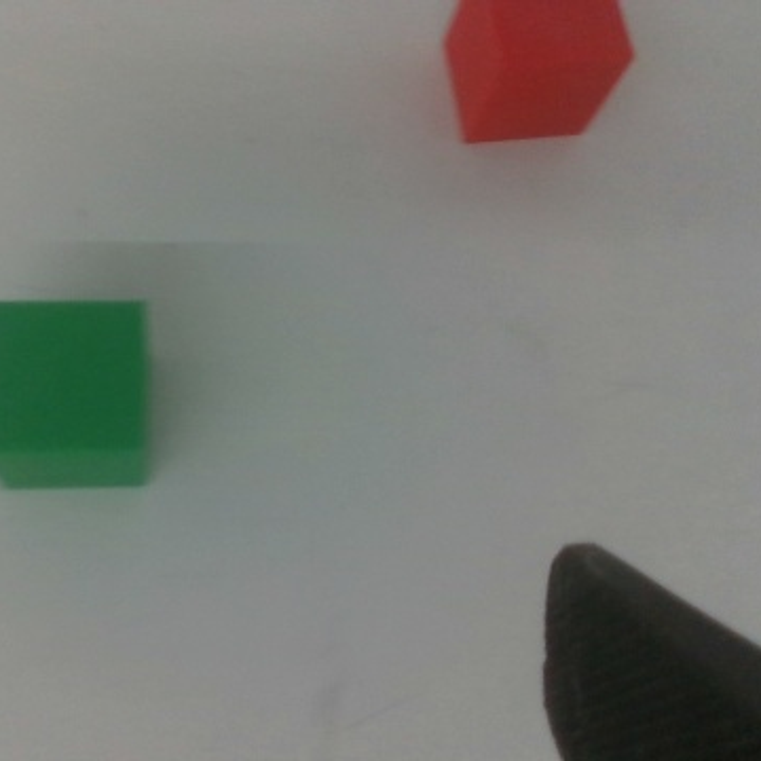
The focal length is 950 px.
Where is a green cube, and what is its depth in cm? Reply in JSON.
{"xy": [66, 379], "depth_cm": 29.3}
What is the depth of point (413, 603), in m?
0.329
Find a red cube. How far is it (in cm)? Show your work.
Pixel: (540, 51)
Edges: (451, 70), (622, 70)
Apparent size = 622 − 451 = 171 px
Physical size ≈ 6.7 cm
Depth = focal length × physical size / apparent size = 950 × 6.7 / 171 = 37.2 cm
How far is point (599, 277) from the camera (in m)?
0.372
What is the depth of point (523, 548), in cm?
33.7
